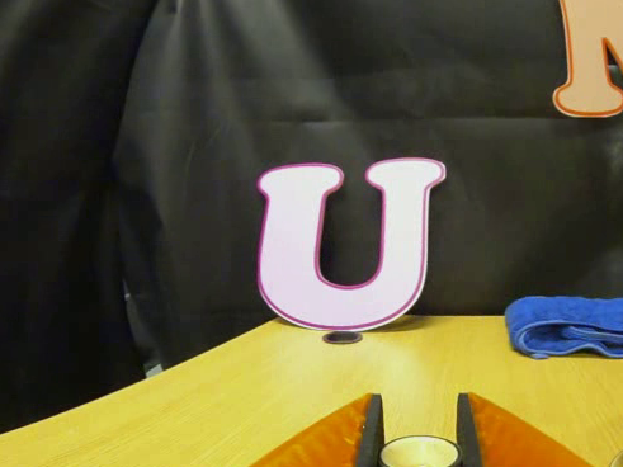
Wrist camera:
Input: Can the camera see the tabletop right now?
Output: Yes
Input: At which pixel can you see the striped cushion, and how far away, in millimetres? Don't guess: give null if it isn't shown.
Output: null
